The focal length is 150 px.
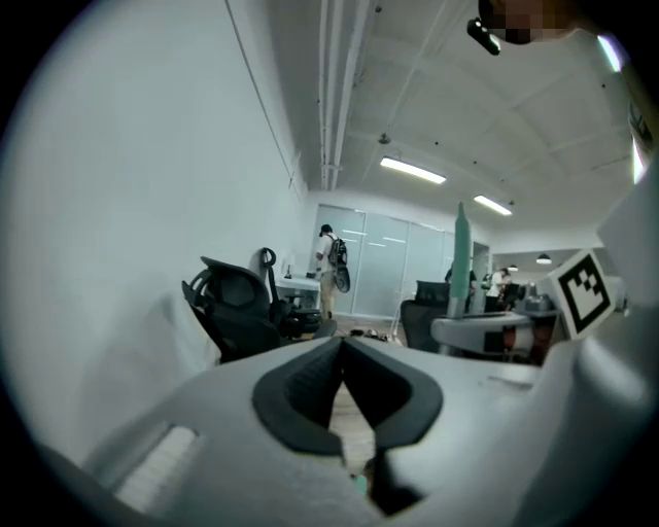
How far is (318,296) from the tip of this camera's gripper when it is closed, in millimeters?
2023

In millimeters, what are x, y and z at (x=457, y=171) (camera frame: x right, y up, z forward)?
(2629, 1978, 2546)

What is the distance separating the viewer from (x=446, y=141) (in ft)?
7.007

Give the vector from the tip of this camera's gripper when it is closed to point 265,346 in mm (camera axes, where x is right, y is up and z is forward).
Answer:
(-208, -184, 272)

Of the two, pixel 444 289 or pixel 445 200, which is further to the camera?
pixel 445 200

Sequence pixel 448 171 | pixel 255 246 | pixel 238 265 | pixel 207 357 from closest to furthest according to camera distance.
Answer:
pixel 207 357 < pixel 238 265 < pixel 255 246 < pixel 448 171

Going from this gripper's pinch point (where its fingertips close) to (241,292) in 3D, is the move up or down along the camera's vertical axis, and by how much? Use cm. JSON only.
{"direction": "down", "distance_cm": 4.4}

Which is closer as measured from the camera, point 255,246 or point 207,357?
point 207,357

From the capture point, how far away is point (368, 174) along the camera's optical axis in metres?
3.330

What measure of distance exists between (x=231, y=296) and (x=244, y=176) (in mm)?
914

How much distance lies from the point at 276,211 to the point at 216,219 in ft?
3.291

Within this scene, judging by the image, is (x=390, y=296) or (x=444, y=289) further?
(x=390, y=296)

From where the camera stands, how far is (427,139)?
2251 millimetres

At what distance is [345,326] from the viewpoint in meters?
2.696

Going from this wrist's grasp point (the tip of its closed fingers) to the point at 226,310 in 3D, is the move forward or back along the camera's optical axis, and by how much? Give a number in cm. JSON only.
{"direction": "forward", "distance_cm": 25.5}

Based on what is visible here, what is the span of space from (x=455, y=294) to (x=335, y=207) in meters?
3.412

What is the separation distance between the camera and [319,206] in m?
3.297

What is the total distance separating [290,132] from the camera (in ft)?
4.897

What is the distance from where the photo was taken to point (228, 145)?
0.651 meters

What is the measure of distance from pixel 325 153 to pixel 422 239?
287.8cm

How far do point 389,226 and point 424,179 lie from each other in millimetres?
1730

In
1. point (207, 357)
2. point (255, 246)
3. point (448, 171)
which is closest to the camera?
point (207, 357)

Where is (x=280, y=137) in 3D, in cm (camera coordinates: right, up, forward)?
(-56.7, 128.0, 127.5)

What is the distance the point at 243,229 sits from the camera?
41.38 inches

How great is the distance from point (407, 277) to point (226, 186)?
3.625 m

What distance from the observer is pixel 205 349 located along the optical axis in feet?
2.267

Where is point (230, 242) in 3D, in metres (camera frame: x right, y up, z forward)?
(-0.708, 0.134, 0.911)
